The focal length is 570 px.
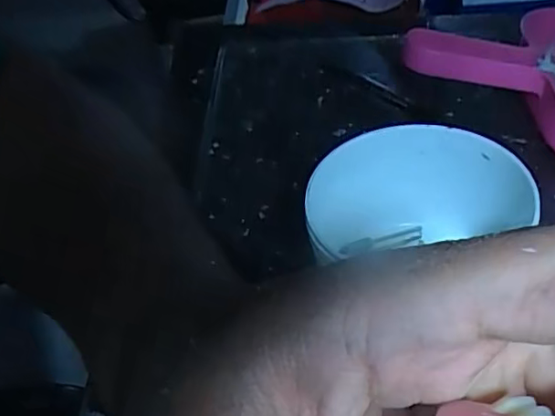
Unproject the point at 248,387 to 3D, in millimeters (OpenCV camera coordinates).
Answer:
(-5, 33, 103)

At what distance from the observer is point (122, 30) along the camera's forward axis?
1.53 m

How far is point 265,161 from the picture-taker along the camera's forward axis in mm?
353

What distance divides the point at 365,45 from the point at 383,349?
0.37 metres

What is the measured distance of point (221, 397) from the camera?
104mm

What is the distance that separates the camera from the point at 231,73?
439mm

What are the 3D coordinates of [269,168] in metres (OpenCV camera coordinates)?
(-0.001, -0.021, 0.349)

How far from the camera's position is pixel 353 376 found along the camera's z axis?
0.09 meters

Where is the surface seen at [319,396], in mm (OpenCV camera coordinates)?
(7, 33, 96)

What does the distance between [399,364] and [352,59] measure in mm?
352

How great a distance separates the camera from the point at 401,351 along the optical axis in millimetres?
90

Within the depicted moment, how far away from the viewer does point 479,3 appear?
0.51 meters

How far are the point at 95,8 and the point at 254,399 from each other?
5.178 ft

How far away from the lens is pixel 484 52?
33.0 centimetres

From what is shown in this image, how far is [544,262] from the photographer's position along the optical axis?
83 millimetres
